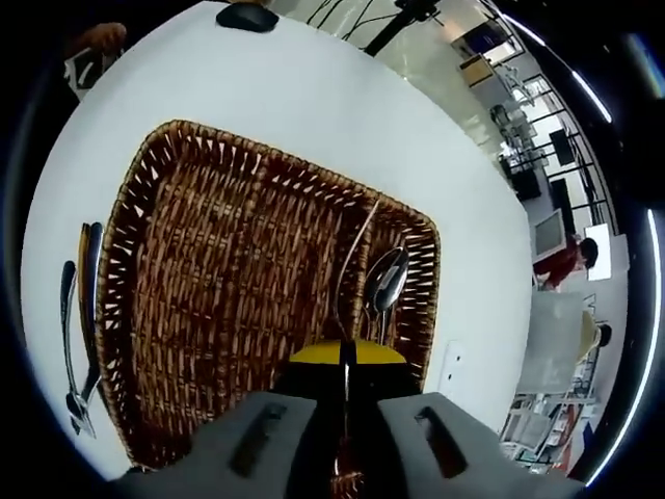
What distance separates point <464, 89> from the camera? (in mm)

3162

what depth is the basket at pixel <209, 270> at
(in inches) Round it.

5

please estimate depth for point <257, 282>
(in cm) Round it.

15

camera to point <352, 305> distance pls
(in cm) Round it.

15

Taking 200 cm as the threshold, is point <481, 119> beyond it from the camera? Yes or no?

Yes

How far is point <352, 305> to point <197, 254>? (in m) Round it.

0.12

